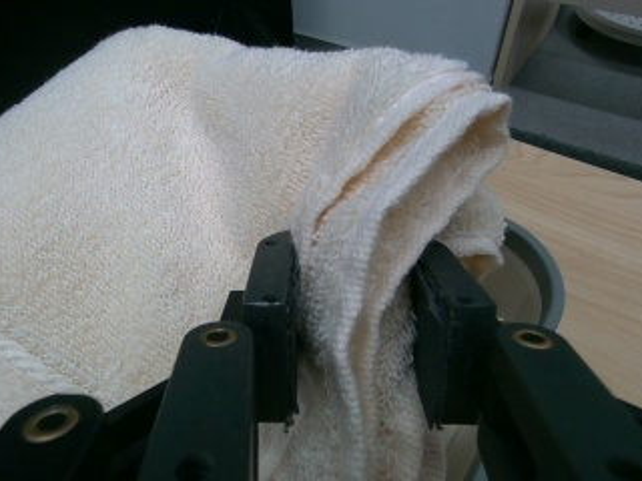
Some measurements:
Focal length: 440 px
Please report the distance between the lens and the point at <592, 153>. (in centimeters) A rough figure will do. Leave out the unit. 118
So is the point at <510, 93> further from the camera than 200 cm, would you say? No
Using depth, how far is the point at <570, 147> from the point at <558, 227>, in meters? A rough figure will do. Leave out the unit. 1.07
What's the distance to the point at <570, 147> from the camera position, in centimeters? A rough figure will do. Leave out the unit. 120
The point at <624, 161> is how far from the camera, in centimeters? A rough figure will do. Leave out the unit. 116
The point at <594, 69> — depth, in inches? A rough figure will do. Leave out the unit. 56
